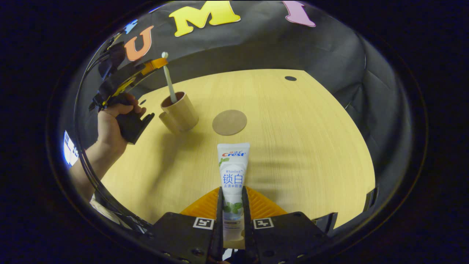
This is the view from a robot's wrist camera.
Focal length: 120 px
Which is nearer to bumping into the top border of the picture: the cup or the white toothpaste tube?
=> the cup
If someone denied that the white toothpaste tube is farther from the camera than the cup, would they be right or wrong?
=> right
